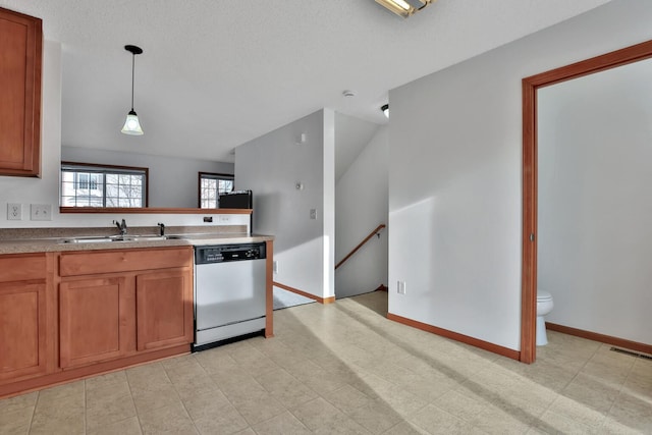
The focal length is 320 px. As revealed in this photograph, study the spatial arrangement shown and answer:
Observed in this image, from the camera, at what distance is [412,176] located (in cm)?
312

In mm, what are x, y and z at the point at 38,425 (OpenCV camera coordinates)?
(-1459, 1054, 1628)

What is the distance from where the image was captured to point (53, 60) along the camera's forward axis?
2457 millimetres

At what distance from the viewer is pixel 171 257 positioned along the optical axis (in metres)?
2.36

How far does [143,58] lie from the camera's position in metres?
2.74

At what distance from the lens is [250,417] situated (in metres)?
1.71

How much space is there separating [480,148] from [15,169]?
10.9ft

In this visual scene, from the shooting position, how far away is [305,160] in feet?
14.1

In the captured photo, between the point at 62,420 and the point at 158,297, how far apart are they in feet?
2.67

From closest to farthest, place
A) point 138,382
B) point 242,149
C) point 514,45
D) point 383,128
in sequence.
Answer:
1. point 138,382
2. point 514,45
3. point 383,128
4. point 242,149

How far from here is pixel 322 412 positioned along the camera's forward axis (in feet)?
5.74

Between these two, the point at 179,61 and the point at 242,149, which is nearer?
the point at 179,61

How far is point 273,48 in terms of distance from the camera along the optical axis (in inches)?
101

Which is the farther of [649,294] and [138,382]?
[649,294]

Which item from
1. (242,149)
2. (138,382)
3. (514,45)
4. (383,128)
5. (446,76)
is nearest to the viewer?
(138,382)

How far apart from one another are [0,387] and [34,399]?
0.21 m

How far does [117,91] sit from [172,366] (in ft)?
9.86

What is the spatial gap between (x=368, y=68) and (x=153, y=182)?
5.88 m

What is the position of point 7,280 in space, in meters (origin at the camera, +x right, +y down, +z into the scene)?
(-1.83, 0.36, 1.85)

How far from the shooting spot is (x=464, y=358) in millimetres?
2404

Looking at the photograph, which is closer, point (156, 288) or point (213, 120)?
point (156, 288)

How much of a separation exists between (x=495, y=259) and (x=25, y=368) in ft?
10.6

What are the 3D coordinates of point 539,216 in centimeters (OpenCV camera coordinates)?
(208, -1, 312)
